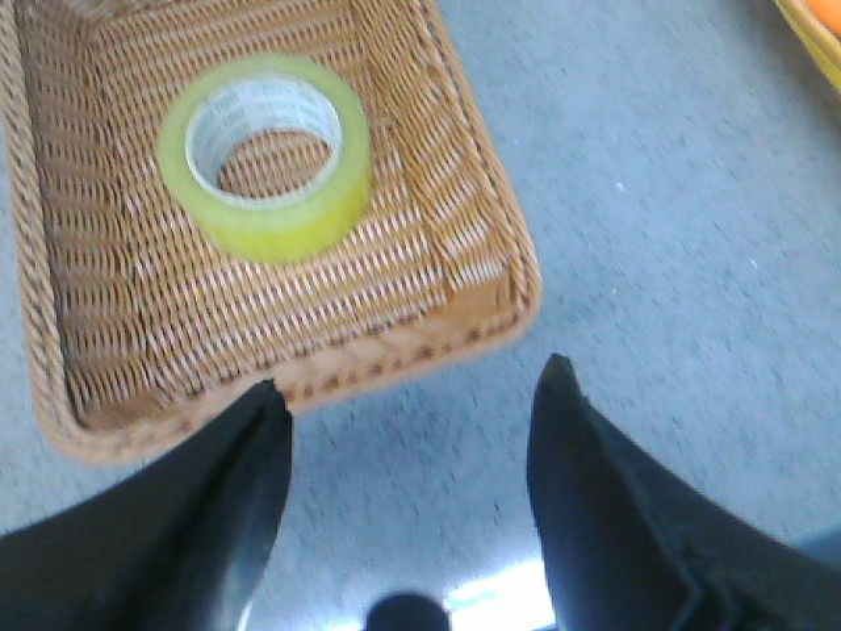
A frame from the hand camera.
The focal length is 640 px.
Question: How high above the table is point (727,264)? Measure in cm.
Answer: roughly 0.0 cm

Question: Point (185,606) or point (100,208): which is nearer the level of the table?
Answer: point (100,208)

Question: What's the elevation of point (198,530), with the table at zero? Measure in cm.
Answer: roughly 27.7 cm

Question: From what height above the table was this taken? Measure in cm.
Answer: roughly 36.1 cm

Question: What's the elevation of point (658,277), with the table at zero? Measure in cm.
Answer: roughly 0.0 cm

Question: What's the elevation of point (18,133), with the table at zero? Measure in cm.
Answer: roughly 6.5 cm

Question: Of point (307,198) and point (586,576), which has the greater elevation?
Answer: point (586,576)

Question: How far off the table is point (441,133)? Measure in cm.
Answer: roughly 4.7 cm

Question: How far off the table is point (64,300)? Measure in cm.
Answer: roughly 5.5 cm

